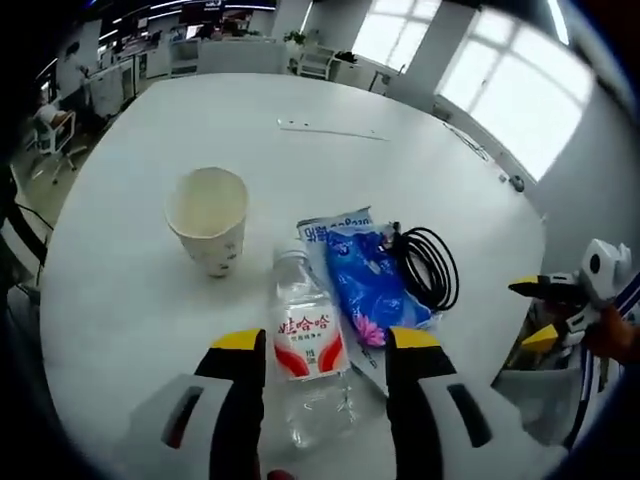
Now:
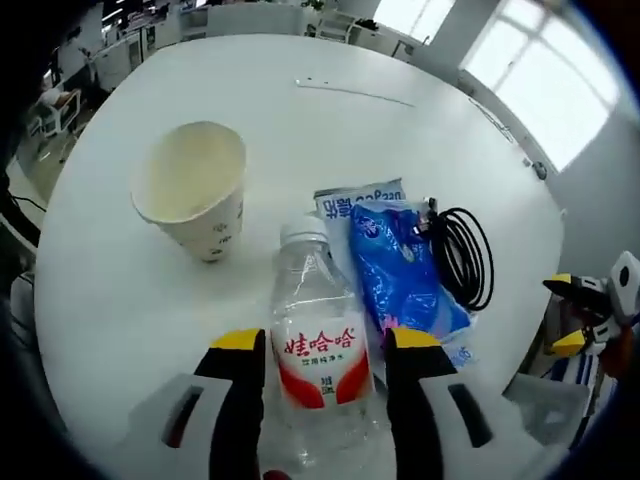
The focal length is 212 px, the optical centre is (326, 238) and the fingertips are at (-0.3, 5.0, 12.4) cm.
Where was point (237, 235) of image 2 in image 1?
[239, 255]
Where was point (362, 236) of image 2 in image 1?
[336, 255]
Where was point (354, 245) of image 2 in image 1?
[330, 262]
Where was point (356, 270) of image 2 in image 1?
[332, 281]
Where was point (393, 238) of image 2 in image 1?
[362, 255]
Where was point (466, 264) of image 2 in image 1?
[432, 273]
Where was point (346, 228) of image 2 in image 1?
[323, 249]
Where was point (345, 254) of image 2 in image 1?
[323, 269]
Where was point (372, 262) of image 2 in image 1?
[345, 274]
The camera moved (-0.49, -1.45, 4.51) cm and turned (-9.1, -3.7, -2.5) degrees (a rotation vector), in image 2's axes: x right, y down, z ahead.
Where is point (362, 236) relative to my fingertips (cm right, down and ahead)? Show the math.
Match in image 1: (336, 255)
Lens distortion: small
Without the rotation = (336, 255) rotated by (9.1, 3.7, 2.5) degrees = (350, 222)
Disparity in y = 222 - 236 = -14 px
Pixels from centre = 222 - 238 = -16 px
Depth = (focal length * move down - pixels from centre * move ahead) / disparity = (212 * (-1.45) - (-16) * 4.51) / (-14) = (-307.4 - (-72.16)) / (-14) = -235.24 / (-14) = 16.8 cm
Right of the camera = (x - centre x) * depth / focal length = (362 - 326) * 16.8 / 212 = 2.9 cm
Down from the camera = (y - centre y) * depth / focal length = (236 - 238) * 16.8 / 212 = -0.2 cm
Offset = (right, down, depth) - fingertips = (2.9, -0.2, 16.8) - (-0.3, 5.0, 12.4) = (3.2, -5.2, 4.4) cm
Would closing now pinch that exact spot? no
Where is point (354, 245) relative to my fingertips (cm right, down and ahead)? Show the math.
Match in image 1: (330, 262)
Lens distortion: small
Without the rotation = (330, 262) rotated by (9.1, 3.7, 2.5) degrees = (343, 229)
Disparity in y = 229 - 245 = -16 px
Pixels from centre = 229 - 238 = -9 px
Depth = (focal length * move down - pixels from centre * move ahead) / disparity = (212 * (-1.45) - (-9) * 4.51) / (-16) = (-307.4 - (-40.59)) / (-16) = -266.81 / (-16) = 16.7 cm
Right of the camera = (x - centre x) * depth / focal length = (354 - 326) * 16.7 / 212 = 2.2 cm
Down from the camera = (y - centre y) * depth / focal length = (245 - 238) * 16.7 / 212 = 0.6 cm
Offset = (right, down, depth) - fingertips = (2.2, 0.6, 16.7) - (-0.3, 5.0, 12.4) = (2.5, -4.4, 4.3) cm
Would closing now pinch that exact spot? no
